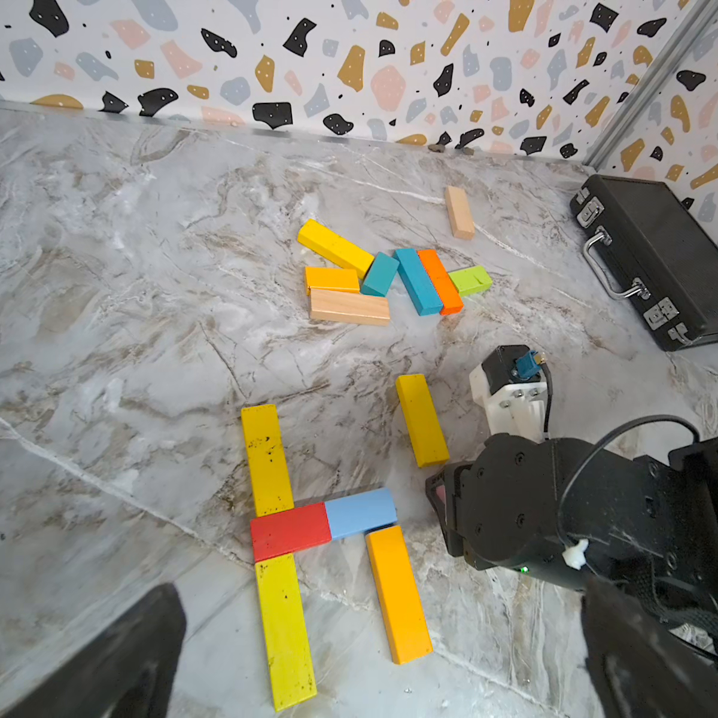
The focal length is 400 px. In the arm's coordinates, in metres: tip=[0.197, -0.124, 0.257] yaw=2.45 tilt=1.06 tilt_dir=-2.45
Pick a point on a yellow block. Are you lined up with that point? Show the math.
Yellow block: pixel (266, 459)
Where the gripper would land if lowered straight down: (277, 629)
Gap right in the picture ≈ -0.023 m
Gap up in the picture ≈ 0.114 m
Picture right, in the arm's axes = (cos(yaw), sin(yaw)) = (cos(2.45), sin(2.45)) = (-0.770, 0.638)
Picture up, in the arm's axes = (-sin(yaw), cos(yaw)) = (-0.638, -0.770)
Move = gap right × picture right + gap up × picture up = -0.023 × (-0.770, 0.638) + 0.114 × (-0.638, -0.770) = (-0.055, -0.102) m
New position = tip + move = (0.197, -0.124) + (-0.055, -0.102) = (0.142, -0.226) m
Distance to move = √((-0.055)² + (-0.102)²) = 0.116 m
Lined up (within 0.02 m)? 0.116 ≥ 0.02, so no
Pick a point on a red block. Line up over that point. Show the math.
Red block: pixel (290, 531)
Where the gripper would land if lowered straight down: (277, 629)
Gap right in the picture ≈ 0.002 m
Gap up in the picture ≈ 0.063 m
Picture right, in the arm's axes = (cos(yaw), sin(yaw)) = (cos(2.45), sin(2.45)) = (-0.770, 0.638)
Picture up, in the arm's axes = (-sin(yaw), cos(yaw)) = (-0.638, -0.770)
Move = gap right × picture right + gap up × picture up = 0.002 × (-0.770, 0.638) + 0.063 × (-0.638, -0.770) = (-0.042, -0.047) m
New position = tip + move = (0.197, -0.124) + (-0.042, -0.047) = (0.155, -0.171) m
Distance to move = √((-0.042)² + (-0.047)²) = 0.063 m
Lined up to begin with (within 0.02 m)? 0.063 ≥ 0.02, so no
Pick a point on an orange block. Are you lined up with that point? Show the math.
Orange block: pixel (398, 594)
Where the gripper would land if lowered straight down: (277, 629)
Gap right in the picture ≈ 0.092 m
Gap up in the picture ≈ 0.023 m
Picture right, in the arm's axes = (cos(yaw), sin(yaw)) = (cos(2.45), sin(2.45)) = (-0.770, 0.638)
Picture up, in the arm's axes = (-sin(yaw), cos(yaw)) = (-0.638, -0.770)
Move = gap right × picture right + gap up × picture up = 0.092 × (-0.770, 0.638) + 0.023 × (-0.638, -0.770) = (-0.086, 0.041) m
New position = tip + move = (0.197, -0.124) + (-0.086, 0.041) = (0.111, -0.083) m
Distance to move = √((-0.086)² + 0.041²) = 0.095 m
Lined up (within 0.02 m)? 0.095 ≥ 0.02, so no
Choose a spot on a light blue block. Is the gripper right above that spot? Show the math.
Light blue block: pixel (362, 513)
Where the gripper would land if lowered straight down: (277, 629)
Gap right in the picture ≈ 0.060 m
Gap up in the picture ≈ 0.080 m
Picture right, in the arm's axes = (cos(yaw), sin(yaw)) = (cos(2.45), sin(2.45)) = (-0.770, 0.638)
Picture up, in the arm's axes = (-sin(yaw), cos(yaw)) = (-0.638, -0.770)
Move = gap right × picture right + gap up × picture up = 0.060 × (-0.770, 0.638) + 0.080 × (-0.638, -0.770) = (-0.097, -0.023) m
New position = tip + move = (0.197, -0.124) + (-0.097, -0.023) = (0.100, -0.147) m
Distance to move = √((-0.097)² + (-0.023)²) = 0.100 m
Lined up (within 0.02 m)? 0.100 ≥ 0.02, so no
